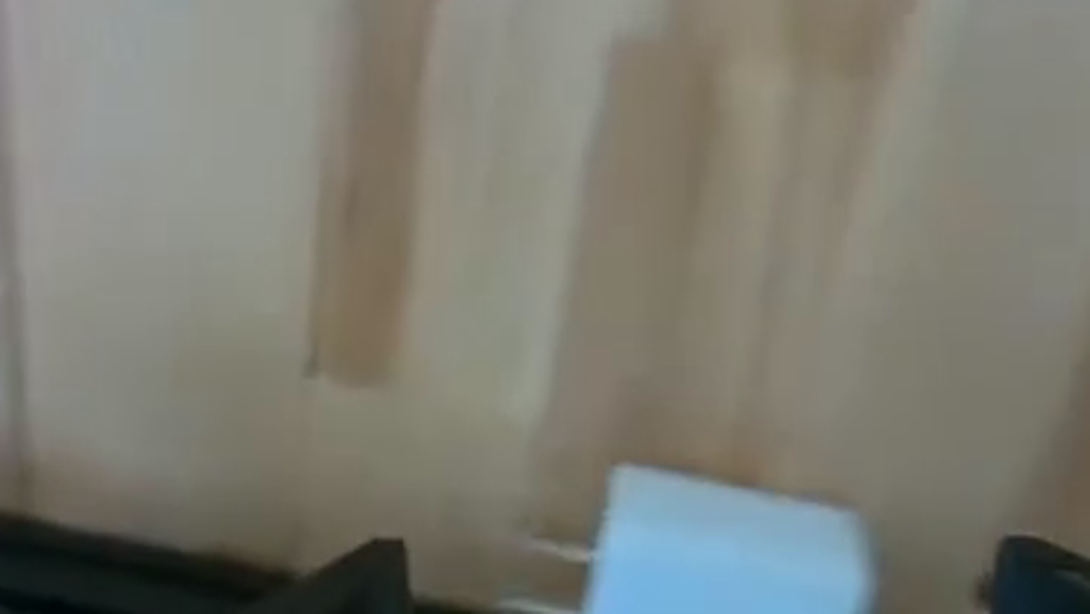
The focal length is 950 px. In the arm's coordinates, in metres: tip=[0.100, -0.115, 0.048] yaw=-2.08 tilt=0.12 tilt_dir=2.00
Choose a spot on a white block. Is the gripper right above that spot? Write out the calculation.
White block: pixel (732, 592)
Going straight down, the gripper lands at: (703, 374)
Offset right in the image ≈ 0.006 m
Offset up in the image ≈ -0.029 m
Image right, in the arm's axes = (cos(yaw), sin(yaw)) = (cos(-2.08), sin(-2.08)) = (-0.487, -0.873)
Image up, in the arm's axes = (-sin(yaw), cos(yaw)) = (0.873, -0.487)
Move = offset right × image right + offset up × image up = 0.006 × (-0.487, -0.873) + (-0.029) × (0.873, -0.487) = (-0.028, 0.009) m
New position = tip + move = (0.100, -0.115) + (-0.028, 0.009) = (0.072, -0.106) m
Distance to move = √((-0.028)² + 0.009²) = 0.029 m
Lined up (within 0.02 m)? 0.029 ≥ 0.02, so no
